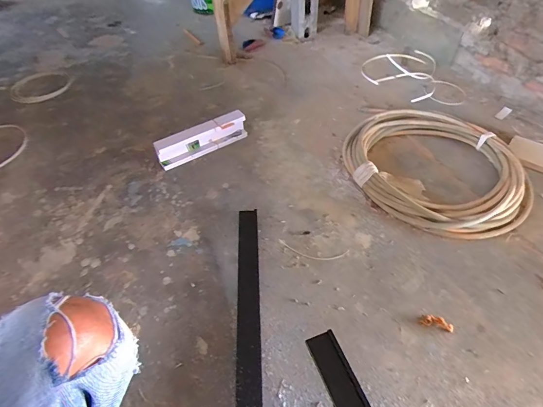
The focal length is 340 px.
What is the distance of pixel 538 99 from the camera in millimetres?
1031

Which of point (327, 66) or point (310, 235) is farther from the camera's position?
point (327, 66)

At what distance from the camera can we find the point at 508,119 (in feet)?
3.434

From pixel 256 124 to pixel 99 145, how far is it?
49.2cm

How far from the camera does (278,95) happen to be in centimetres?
114.2

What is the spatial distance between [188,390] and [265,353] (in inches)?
5.72

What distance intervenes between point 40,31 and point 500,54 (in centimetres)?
172.0

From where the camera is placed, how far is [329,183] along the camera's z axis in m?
0.908

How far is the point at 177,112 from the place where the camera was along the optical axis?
1.178 meters

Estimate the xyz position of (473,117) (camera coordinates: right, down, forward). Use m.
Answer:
(0.636, -0.272, 1.074)

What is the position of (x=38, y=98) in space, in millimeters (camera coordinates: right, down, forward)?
(-829, -373, 1210)

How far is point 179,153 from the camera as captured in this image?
3.139ft

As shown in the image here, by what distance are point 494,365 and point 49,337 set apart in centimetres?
67.6

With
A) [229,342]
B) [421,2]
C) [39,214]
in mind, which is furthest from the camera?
[421,2]

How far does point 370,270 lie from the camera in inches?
28.80

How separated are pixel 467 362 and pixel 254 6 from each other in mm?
1326

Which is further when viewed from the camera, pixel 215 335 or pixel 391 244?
pixel 391 244

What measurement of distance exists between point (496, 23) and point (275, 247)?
101.0 centimetres

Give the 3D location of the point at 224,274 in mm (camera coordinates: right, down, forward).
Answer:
(-101, 154, 738)

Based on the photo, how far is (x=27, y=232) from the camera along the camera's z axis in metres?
0.831

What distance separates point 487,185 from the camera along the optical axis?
86.5cm

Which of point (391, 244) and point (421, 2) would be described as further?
point (421, 2)

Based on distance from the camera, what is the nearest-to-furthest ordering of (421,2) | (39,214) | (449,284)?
(449,284) < (39,214) < (421,2)
